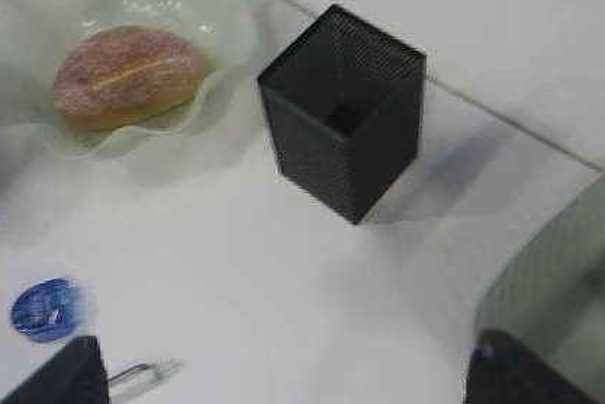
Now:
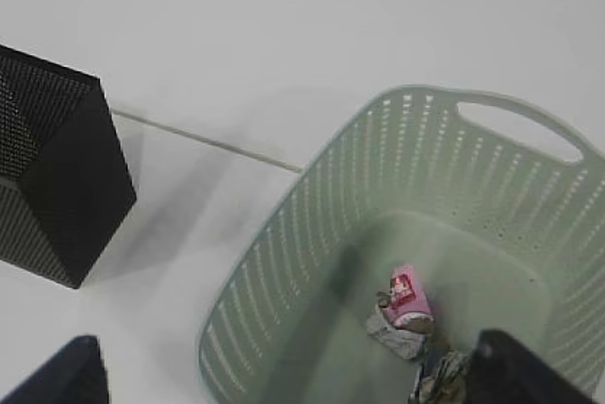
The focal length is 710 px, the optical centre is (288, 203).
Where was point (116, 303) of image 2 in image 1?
[388, 244]
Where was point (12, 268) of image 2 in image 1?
[307, 194]
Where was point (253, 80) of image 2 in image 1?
[547, 59]
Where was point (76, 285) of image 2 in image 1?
[355, 223]
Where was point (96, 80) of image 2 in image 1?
[423, 57]
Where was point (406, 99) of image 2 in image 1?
out of view
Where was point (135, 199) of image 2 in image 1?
[416, 156]
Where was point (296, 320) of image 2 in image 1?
[547, 300]
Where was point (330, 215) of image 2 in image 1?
[604, 215]
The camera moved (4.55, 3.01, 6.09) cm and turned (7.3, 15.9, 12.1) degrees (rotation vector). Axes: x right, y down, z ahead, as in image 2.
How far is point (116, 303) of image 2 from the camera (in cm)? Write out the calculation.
Same point in image 1: (388, 244)
Lens distortion: small
Corrected for the turn = (388, 244) rotated by (-7.3, -15.9, -12.1) degrees = (207, 334)
Shift in x = 207 - 116 = 91 px
Pixels from centre = 207 - 288 = -81 px
Depth = (focal length · move right - pixels from centre · move ahead) / shift = (710 · 4.55 - (-81) · 6.09) / 91 = (3230.5 - (-493.29)) / 91 = 3723.79 / 91 = 40.9 cm
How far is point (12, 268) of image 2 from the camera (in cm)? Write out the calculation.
Same point in image 1: (307, 194)
Lens distortion: small
Corrected for the turn = (307, 194) rotated by (-7.3, -15.9, -12.1) degrees = (114, 303)
Shift in x = 114 - 12 = 102 px
Pixels from centre = 114 - 288 = -174 px
Depth = (focal length · move right - pixels from centre · move ahead) / shift = (710 · 4.55 - (-174) · 6.09) / 102 = (3230.5 - (-1059.66)) / 102 = 4290.16 / 102 = 42.1 cm
